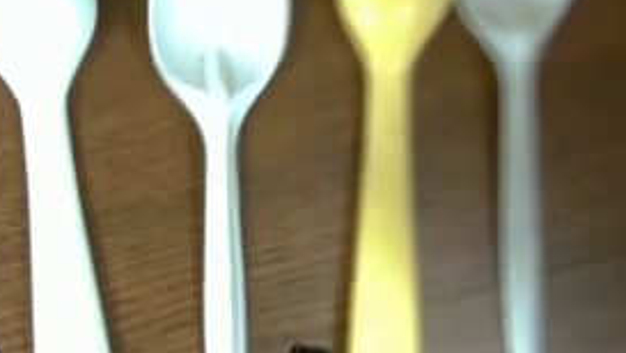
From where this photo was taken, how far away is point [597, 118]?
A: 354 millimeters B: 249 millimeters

B

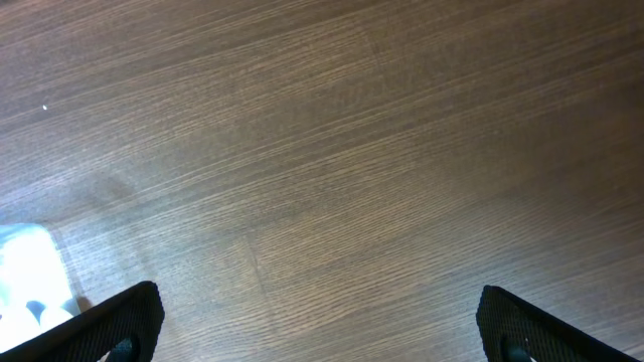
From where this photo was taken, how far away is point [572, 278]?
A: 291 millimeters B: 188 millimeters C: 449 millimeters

A

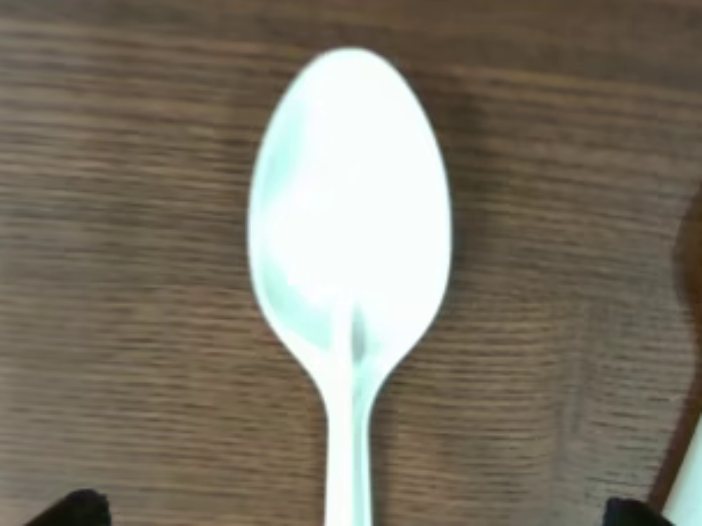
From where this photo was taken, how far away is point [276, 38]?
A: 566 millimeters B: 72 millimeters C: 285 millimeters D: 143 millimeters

D

